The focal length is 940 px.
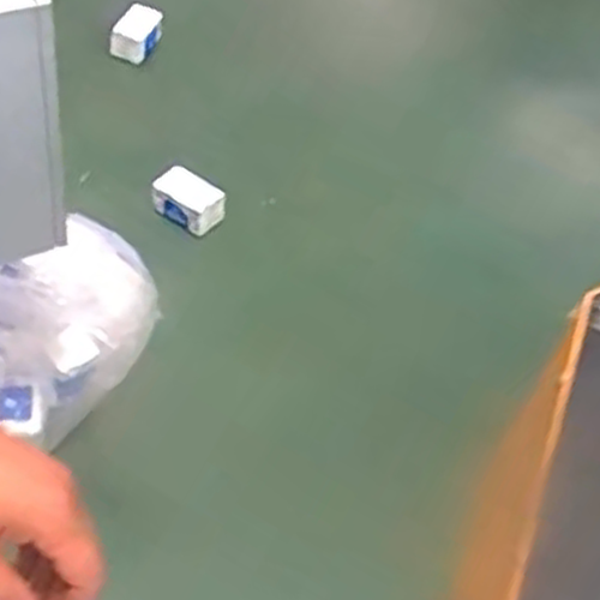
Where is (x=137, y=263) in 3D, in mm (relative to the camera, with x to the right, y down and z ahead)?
(-316, -71, 1796)

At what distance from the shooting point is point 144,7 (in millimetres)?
2424

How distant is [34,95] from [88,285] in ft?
2.11

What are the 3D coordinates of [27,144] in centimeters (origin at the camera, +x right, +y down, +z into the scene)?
(-34.8, -19.9, 117.7)

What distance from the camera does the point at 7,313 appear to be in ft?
5.34

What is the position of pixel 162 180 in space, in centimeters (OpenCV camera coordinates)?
(-30.1, -26.0, 203.9)

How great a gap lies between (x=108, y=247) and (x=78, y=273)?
0.08 metres

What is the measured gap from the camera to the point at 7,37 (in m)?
1.08

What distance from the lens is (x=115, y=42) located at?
2.38 m

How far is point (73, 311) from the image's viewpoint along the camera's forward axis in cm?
168.9

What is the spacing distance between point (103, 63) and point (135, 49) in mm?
129

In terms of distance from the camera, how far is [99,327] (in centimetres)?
169.3

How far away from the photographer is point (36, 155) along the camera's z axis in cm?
119.2

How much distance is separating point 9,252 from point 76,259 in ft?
1.55

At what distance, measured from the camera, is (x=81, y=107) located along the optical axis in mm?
2155

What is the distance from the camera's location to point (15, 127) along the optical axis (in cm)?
115.7

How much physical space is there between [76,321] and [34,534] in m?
1.27
